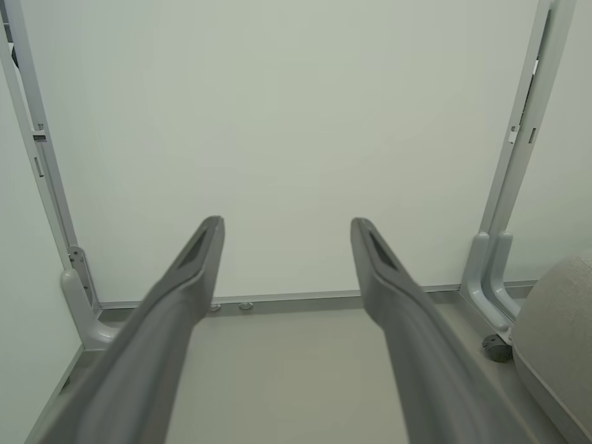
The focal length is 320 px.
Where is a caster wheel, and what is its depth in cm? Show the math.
Position in the image: (497, 348)
Endpoints: (485, 339), (509, 360)
Size in the image = √((509 − 485)² + (360 − 339)²) = 32 px
Real size ≈ 6.8 cm
Depth = focal length × real size / size in the image = 320 × 6.8 / 32 = 68.0 cm
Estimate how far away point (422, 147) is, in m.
0.67
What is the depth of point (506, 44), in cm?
60.2
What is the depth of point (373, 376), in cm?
66.8
